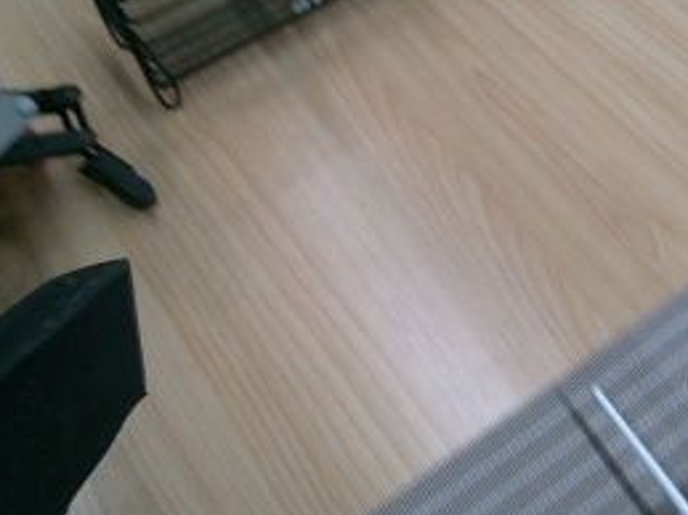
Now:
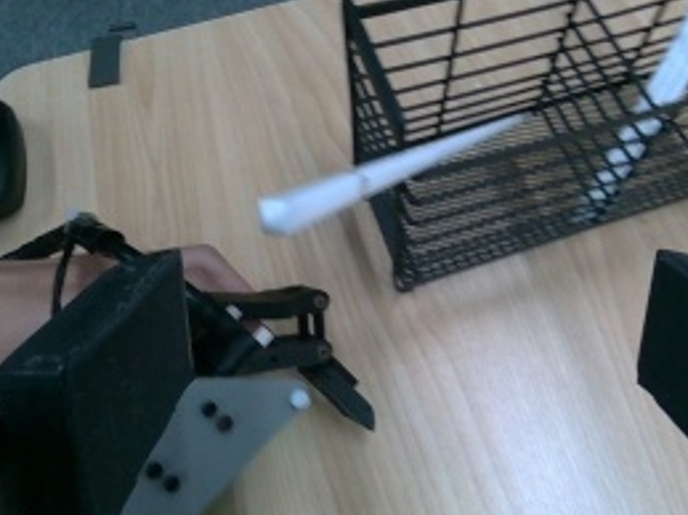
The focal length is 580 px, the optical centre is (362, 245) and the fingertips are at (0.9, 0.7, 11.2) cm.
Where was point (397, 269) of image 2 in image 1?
[150, 79]
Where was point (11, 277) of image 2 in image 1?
out of view
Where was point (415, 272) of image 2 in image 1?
[169, 77]
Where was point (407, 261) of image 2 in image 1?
[155, 65]
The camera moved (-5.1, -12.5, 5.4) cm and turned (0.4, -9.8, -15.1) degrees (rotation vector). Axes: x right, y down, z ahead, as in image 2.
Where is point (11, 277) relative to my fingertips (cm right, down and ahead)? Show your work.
In image 1: out of view, so can't triangulate
Depth ≈ 22.0 cm
Right of the camera = (x - centre x) × depth / focal length = (11 - 362) × 22.0 / 580 = -13.3 cm
Down from the camera = (y - centre y) × depth / focal length = (277 - 245) × 22.0 / 580 = 1.2 cm
From the fingertips = (right, down, depth) - fingertips = (-13.3, 1.2, 22.0) - (0.9, 0.7, 11.2) = (-14.2, 0.5, 10.8) cm
Would the fingertips close on that exact spot? no
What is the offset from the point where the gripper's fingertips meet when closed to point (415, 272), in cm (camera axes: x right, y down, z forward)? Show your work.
In image 1: (169, 77)
Lens distortion: small
Corrected for the turn = (169, 77) rotated by (-0.4, 9.8, 15.1) degrees = (321, 57)
Parallax in y = 57 - 272 = -215 px
Pixels from centre = 57 - 245 = -188 px
Depth = (focal length × move down - pixels from centre × move ahead) / parallax = (580 × (-12.5) - (-188) × 5.4) / (-215) = (-7250 - (-1015.2)) / (-215) = -6234.8 / (-215) = 29.0 cm
Right of the camera = (x - centre x) × depth / focal length = (415 - 362) × 29.0 / 580 = 2.6 cm
Down from the camera = (y - centre y) × depth / focal length = (272 - 245) × 29.0 / 580 = 1.4 cm
From the fingertips = (right, down, depth) - fingertips = (2.6, 1.4, 29.0) - (0.9, 0.7, 11.2) = (1.7, 0.7, 17.8) cm
Would the fingertips close on that exact spot? no
